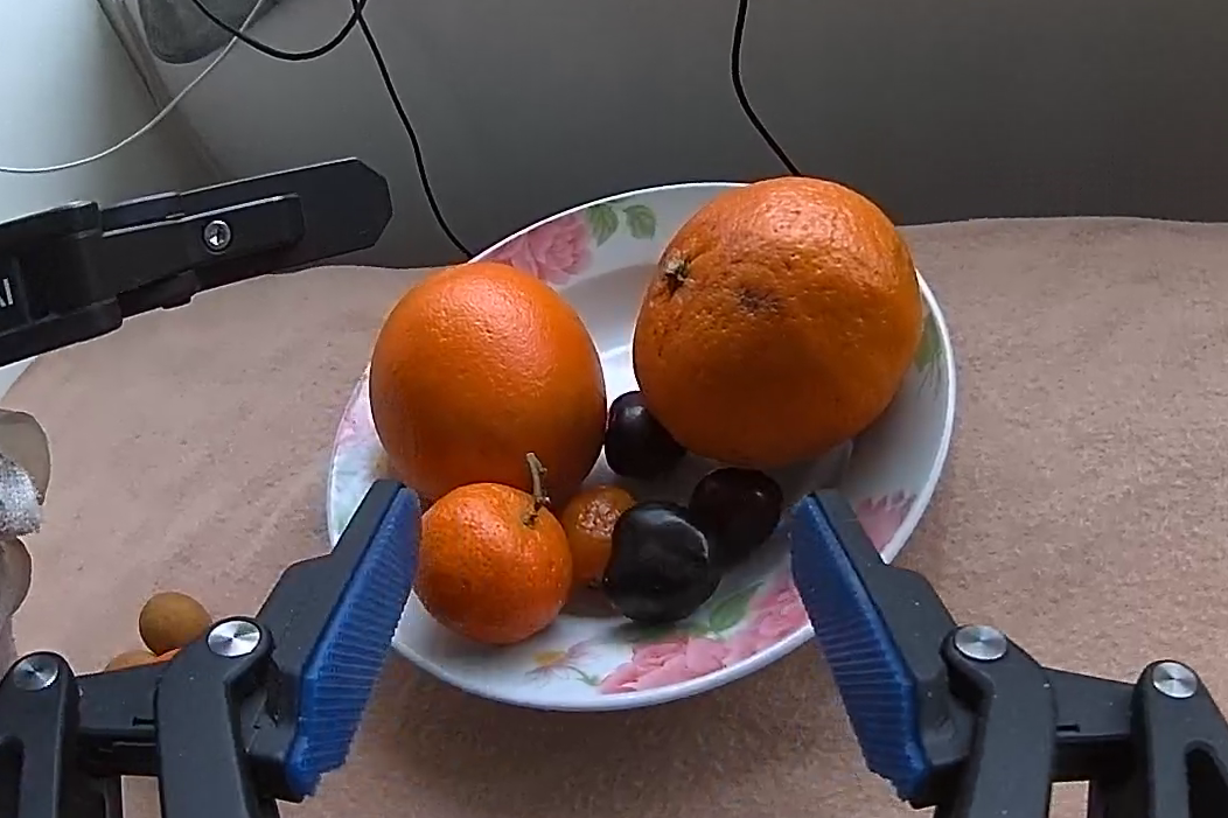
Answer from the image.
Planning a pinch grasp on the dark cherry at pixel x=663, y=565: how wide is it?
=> 2.4 cm
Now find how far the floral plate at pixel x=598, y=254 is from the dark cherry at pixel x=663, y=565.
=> 13.2 cm
